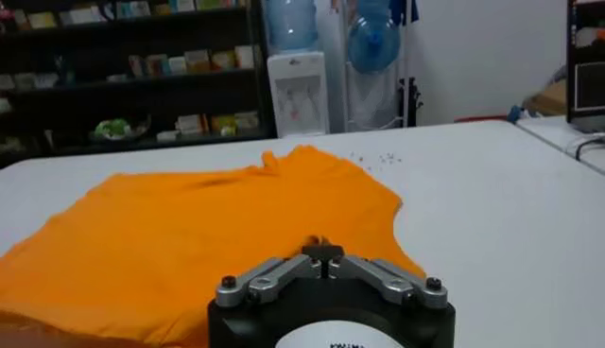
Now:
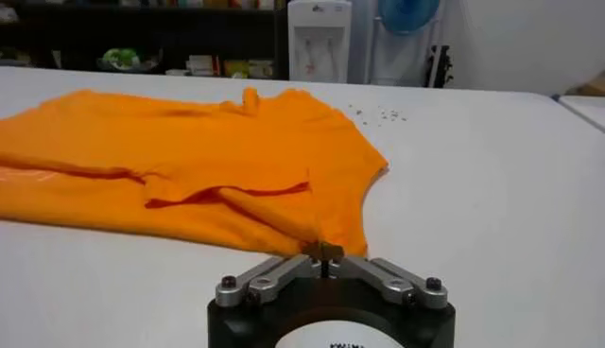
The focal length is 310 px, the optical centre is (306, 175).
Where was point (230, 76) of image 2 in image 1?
[219, 131]
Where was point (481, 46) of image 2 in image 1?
[442, 73]
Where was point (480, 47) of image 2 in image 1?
[442, 74]
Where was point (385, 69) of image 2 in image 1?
[361, 104]
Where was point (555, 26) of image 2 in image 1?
[501, 49]
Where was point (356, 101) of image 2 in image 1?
[356, 149]
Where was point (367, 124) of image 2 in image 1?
[371, 168]
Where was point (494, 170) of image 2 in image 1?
[481, 194]
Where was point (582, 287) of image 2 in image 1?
[561, 274]
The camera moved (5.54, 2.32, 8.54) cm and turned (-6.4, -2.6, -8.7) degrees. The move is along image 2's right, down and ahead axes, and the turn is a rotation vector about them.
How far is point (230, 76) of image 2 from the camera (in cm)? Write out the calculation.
Same point in image 1: (219, 131)
Lens distortion: small
Corrected for the turn = (219, 131) rotated by (6.4, 2.6, 8.7) degrees = (242, 84)
Parallax in x = 242 - 230 = 12 px
Pixels from centre = 242 - 306 = -64 px
Depth = (focal length * move right - pixels from centre * move ahead) / parallax = (310 * 5.54 - (-64) * 8.54) / 12 = (1717.4 - (-546.56)) / 12 = 2263.96 / 12 = 188.7 cm
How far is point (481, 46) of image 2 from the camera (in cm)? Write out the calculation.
Same point in image 1: (442, 73)
Lens distortion: small
Corrected for the turn = (442, 73) rotated by (6.4, 2.6, 8.7) degrees = (483, 55)
Parallax in y = 55 - 46 = 9 px, too small to triangulate
Depth: about 174.6 cm
